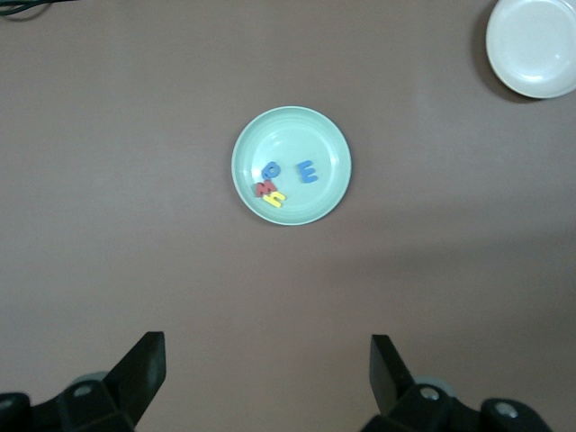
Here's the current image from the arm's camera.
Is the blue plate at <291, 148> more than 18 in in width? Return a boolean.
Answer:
false
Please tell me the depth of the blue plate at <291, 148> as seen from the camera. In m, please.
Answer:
I'd estimate 0.605 m.
